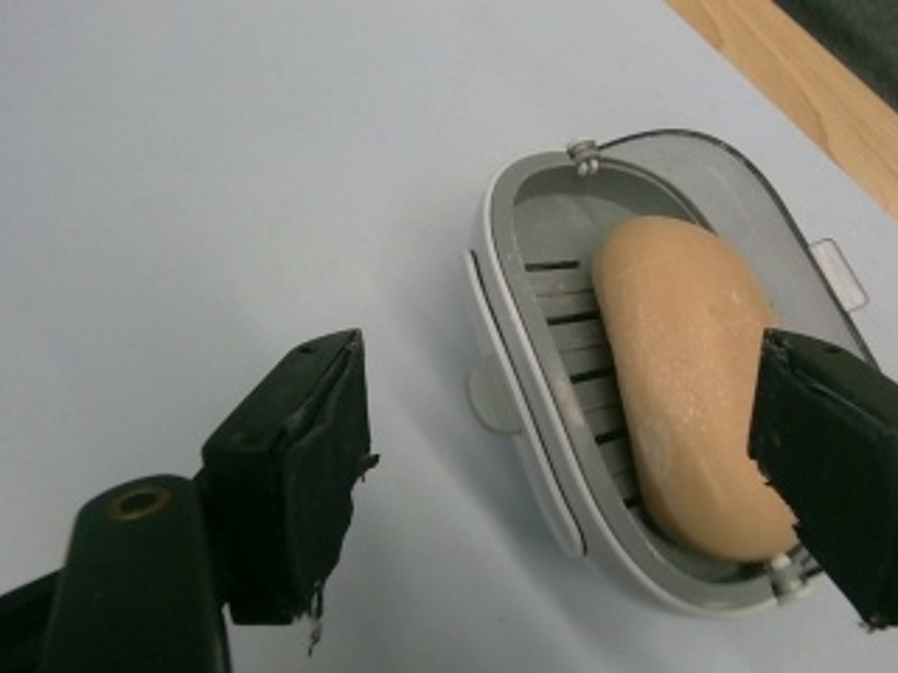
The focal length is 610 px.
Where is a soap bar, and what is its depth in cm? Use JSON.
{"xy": [683, 301], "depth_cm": 16.5}
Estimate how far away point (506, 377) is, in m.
0.161
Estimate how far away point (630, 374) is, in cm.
16.1
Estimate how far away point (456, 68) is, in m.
0.240
